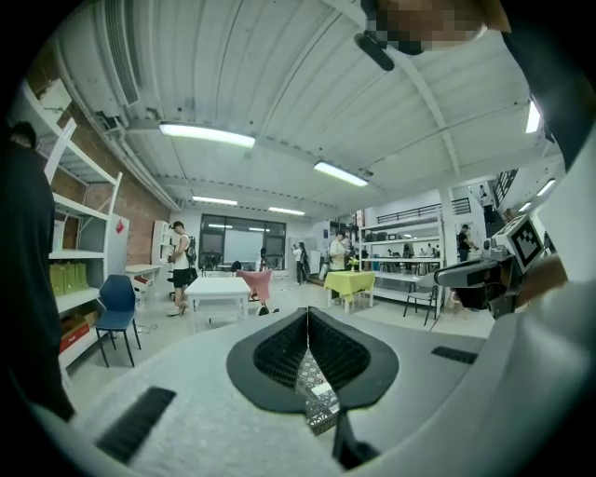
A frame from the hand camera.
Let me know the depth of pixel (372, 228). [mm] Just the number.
3442

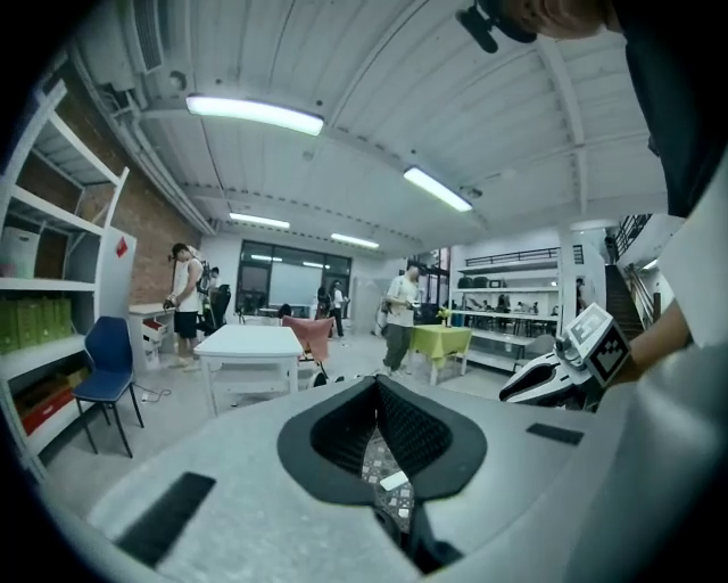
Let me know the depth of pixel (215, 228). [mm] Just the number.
3432

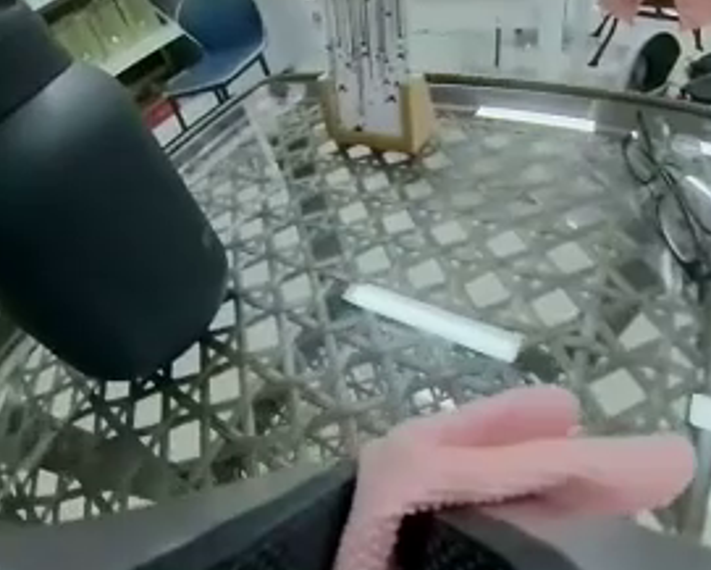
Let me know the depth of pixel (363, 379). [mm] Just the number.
221

